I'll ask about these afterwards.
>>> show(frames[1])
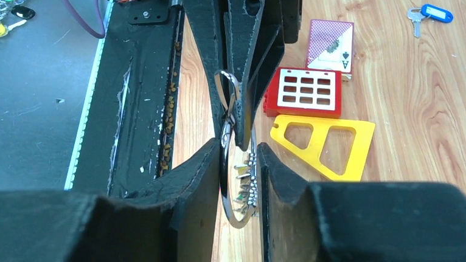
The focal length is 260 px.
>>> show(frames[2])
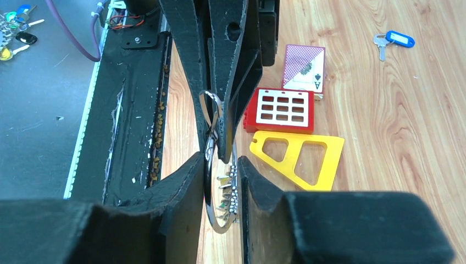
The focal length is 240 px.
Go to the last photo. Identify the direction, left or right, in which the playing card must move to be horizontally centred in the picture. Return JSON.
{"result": "left"}

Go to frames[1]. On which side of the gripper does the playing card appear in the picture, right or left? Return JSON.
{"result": "right"}

